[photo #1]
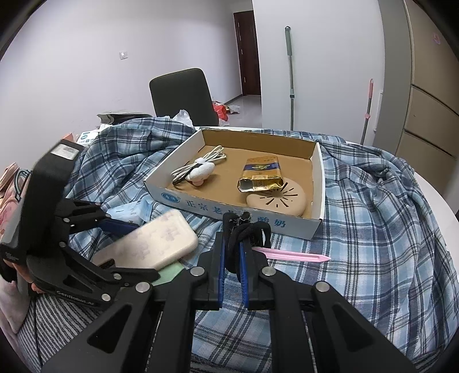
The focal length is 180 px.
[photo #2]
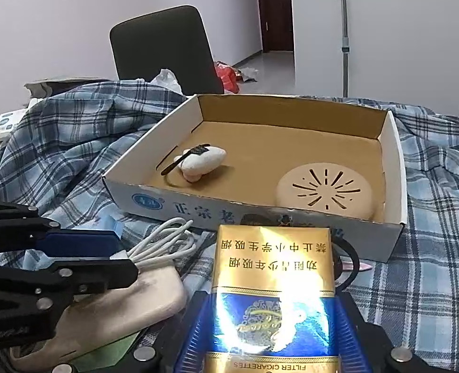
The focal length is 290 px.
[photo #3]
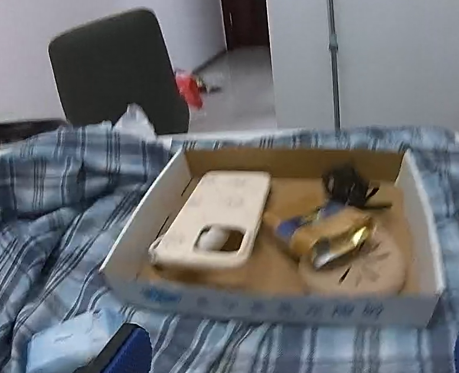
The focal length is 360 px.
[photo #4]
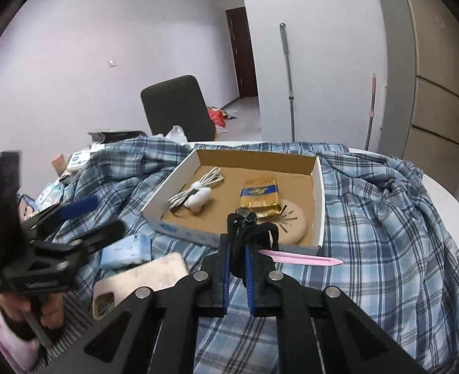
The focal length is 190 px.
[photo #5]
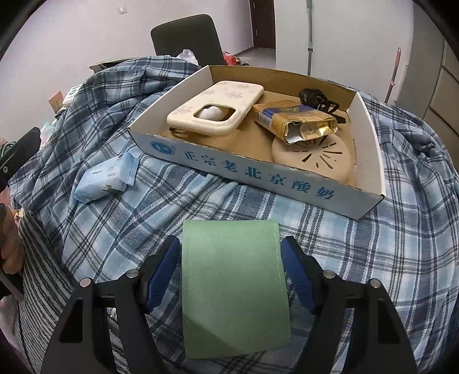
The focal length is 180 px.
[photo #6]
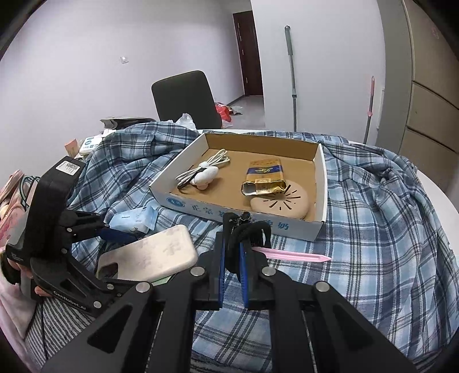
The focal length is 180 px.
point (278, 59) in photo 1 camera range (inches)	38.0
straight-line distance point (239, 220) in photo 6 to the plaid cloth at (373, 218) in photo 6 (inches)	8.3
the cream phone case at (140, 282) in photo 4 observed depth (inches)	7.4
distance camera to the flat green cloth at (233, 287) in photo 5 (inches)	3.8
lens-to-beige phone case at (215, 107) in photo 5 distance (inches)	6.8
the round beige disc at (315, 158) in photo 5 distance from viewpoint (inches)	5.5
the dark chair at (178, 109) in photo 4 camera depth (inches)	39.2
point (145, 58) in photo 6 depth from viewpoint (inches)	54.1
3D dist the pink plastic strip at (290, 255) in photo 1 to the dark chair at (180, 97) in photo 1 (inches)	42.4
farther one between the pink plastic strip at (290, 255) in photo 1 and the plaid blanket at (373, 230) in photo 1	plaid blanket
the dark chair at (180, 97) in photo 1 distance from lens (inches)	36.8
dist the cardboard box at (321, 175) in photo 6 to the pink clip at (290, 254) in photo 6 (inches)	6.5
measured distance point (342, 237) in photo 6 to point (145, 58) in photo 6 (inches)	87.1
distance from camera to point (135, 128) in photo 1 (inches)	13.2
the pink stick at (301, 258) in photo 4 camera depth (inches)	4.4
